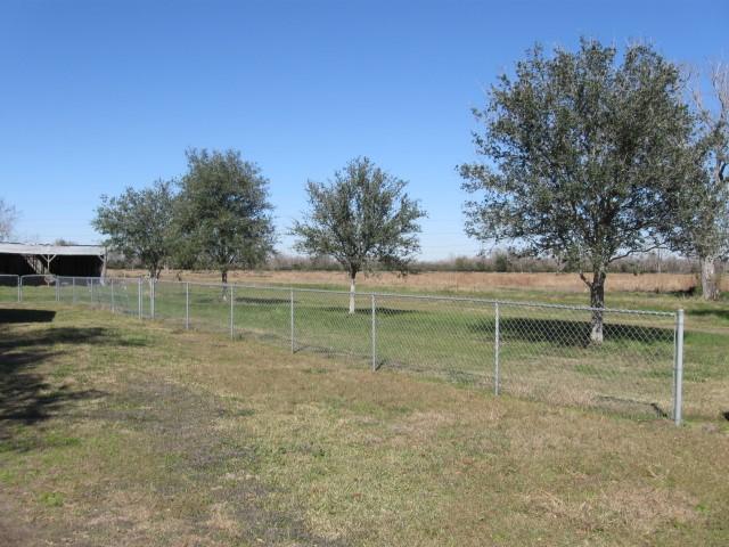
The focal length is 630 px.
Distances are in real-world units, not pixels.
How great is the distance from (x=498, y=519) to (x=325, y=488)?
1273 millimetres

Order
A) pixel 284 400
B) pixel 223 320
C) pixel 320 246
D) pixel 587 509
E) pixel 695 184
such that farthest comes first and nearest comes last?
pixel 320 246 → pixel 223 320 → pixel 695 184 → pixel 284 400 → pixel 587 509

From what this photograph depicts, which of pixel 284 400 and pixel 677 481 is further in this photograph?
pixel 284 400

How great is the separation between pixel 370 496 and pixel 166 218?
37090mm

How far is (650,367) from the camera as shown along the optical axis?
11.1 m

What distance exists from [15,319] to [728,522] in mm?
18631

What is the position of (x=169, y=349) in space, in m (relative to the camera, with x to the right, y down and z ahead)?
(-3.79, 1.47, 12.24)

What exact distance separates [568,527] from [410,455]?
1740 millimetres

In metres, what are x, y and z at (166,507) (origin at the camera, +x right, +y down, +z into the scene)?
(-1.32, 1.56, 4.22)

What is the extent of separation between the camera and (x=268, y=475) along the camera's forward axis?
4.88m

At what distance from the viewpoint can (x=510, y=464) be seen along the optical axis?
5215mm

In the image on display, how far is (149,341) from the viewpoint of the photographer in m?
13.5

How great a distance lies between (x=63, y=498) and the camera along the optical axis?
14.4 ft

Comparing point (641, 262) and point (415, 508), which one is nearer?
point (415, 508)

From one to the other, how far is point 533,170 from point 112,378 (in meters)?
9.69

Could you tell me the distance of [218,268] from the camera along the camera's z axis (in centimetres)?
2862

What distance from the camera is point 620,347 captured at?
13539mm

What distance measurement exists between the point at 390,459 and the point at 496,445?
3.59 ft

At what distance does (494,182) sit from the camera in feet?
47.4

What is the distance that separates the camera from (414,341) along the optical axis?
1430 cm

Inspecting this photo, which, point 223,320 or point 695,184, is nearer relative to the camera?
point 695,184

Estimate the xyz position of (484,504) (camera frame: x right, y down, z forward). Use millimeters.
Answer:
(820, 1574, 4309)

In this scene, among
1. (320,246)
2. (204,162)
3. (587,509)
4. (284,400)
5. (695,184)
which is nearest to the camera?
(587,509)
